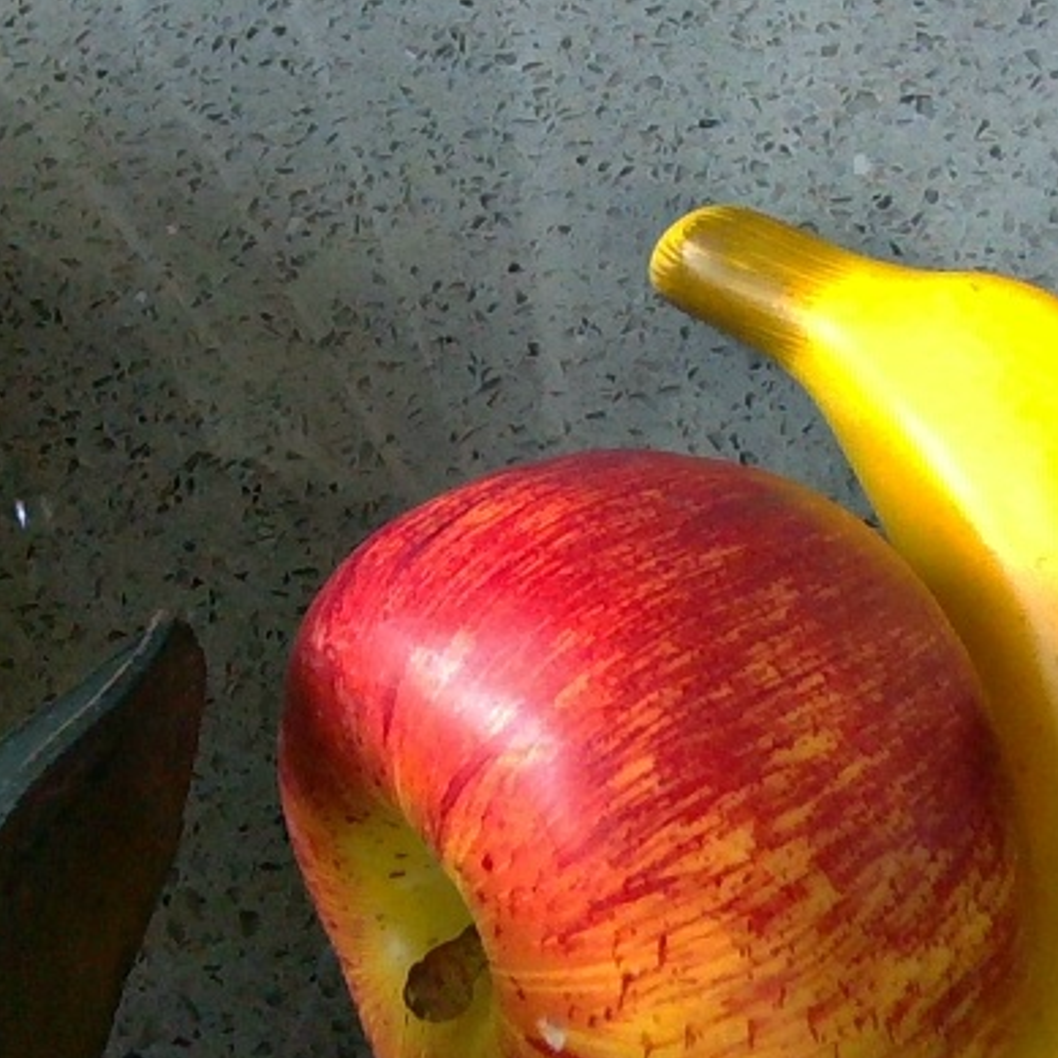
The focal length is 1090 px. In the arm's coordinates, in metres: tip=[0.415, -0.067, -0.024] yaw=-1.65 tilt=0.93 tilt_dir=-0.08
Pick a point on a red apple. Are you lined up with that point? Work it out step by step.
Red apple: at (673, 771)
Spot straight below the gripper: (629, 657)
Error right in the picture ≈ 0.001 m
Error up in the picture ≈ -0.013 m
Picture right, in the arm's axes = (cos(yaw), sin(yaw)) = (cos(-1.65), sin(-1.65)) = (-0.079, -0.997)
Picture up, in the arm's axes = (-sin(yaw), cos(yaw)) = (0.997, -0.079)
Move = error right * picture right + error up * picture up = 0.001 * (-0.079, -0.997) + (-0.013) * (0.997, -0.079) = (-0.013, 0.000) m
New position = tip + move = (0.415, -0.067) + (-0.013, 0.000) = (0.402, -0.067) m
Length of the move = sqrt((-0.013)^2 + 0.000^2) = 0.013 m
Lined up (within 0.02 m)? 0.013 < 0.02, so yes
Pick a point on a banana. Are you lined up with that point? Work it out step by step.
Banana: at (1026, 499)
Spot straight below the gripper: (629, 657)
Error right in the picture ≈ 0.049 m
Error up in the picture ≈ 0.022 m
Picture right, in the arm's axes = (cos(yaw), sin(yaw)) = (cos(-1.65), sin(-1.65)) = (-0.079, -0.997)
Picture up, in the arm's axes = (-sin(yaw), cos(yaw)) = (0.997, -0.079)
Move = error right * picture right + error up * picture up = 0.049 * (-0.079, -0.997) + 0.022 * (0.997, -0.079) = (0.018, -0.051) m
New position = tip + move = (0.415, -0.067) + (0.018, -0.051) = (0.433, -0.118) m
Length of the move = sqrt(0.018^2 + (-0.051)^2) = 0.054 m
Lined up (within 0.02 m)? 0.054 >= 0.02, so no
